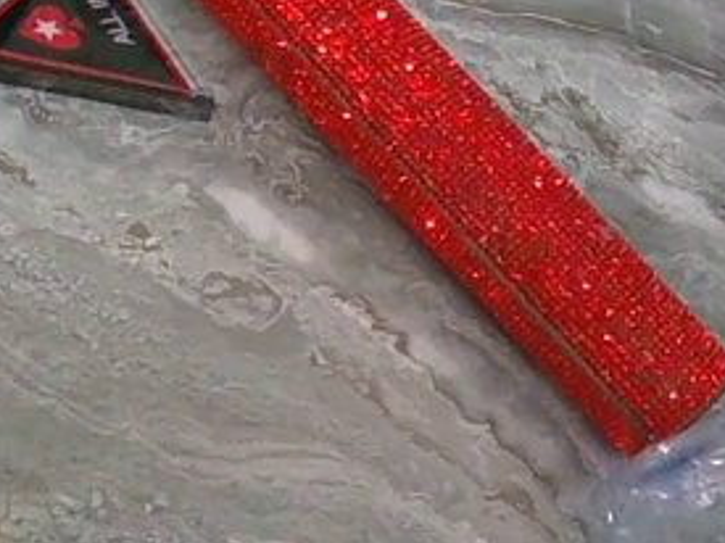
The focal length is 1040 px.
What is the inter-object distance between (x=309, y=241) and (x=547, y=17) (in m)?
0.154

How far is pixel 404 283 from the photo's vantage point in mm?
286

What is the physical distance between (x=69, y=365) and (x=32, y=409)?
0.047 feet

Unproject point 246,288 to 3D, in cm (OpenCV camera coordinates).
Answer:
(-2.9, 0.5, 26.4)

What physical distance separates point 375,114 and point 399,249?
0.040 m

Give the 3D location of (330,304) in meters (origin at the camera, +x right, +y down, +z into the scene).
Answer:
(-0.008, 0.009, 0.272)

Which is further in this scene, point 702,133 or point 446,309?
point 702,133

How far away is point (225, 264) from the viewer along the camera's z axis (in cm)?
26.6

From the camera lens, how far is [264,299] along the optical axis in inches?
10.42

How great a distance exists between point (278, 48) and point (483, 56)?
9.9cm

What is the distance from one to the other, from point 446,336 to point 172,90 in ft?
0.320

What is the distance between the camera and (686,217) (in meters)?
0.352

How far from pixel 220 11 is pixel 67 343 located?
10.6 cm

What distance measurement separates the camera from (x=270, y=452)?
0.790ft

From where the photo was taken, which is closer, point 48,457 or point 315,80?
point 48,457

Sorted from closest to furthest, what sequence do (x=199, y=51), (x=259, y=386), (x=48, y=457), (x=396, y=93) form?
(x=48, y=457) → (x=259, y=386) → (x=396, y=93) → (x=199, y=51)

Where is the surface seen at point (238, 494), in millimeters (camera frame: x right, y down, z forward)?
(-28, 51, 231)

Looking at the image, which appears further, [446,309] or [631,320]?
[446,309]

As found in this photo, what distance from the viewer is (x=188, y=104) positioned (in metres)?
0.285

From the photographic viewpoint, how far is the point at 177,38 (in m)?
0.301

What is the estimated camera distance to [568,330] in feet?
0.863

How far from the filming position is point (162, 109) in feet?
0.931

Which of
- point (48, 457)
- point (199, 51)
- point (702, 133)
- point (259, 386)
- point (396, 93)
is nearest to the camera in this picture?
point (48, 457)
